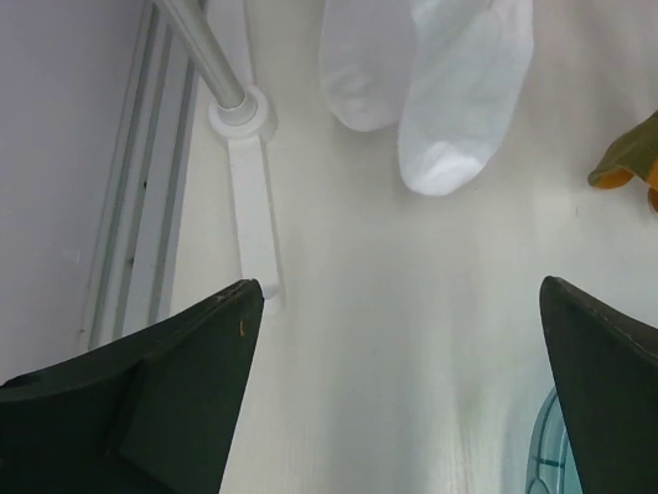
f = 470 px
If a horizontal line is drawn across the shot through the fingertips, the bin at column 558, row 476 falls below it.
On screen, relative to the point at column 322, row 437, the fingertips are higher.
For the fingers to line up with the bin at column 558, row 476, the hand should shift 138 mm right.
